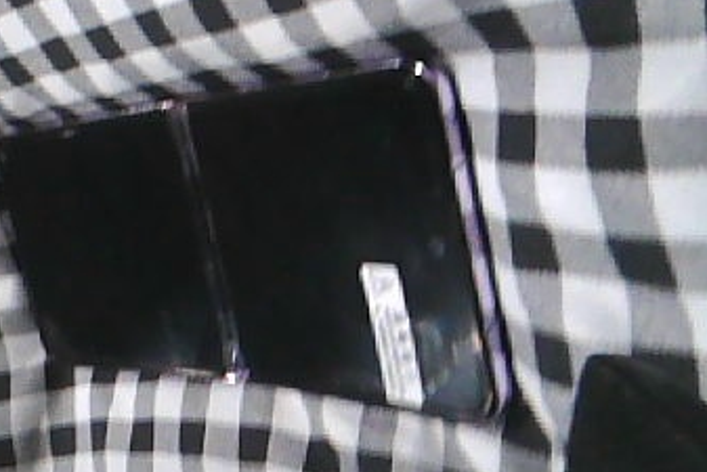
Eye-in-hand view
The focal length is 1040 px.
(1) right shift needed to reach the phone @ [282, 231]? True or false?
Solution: True
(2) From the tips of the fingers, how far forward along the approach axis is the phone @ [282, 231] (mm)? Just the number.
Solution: 122
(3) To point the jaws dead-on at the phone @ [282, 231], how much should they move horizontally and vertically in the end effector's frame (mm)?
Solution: 19 to the right / 29 down
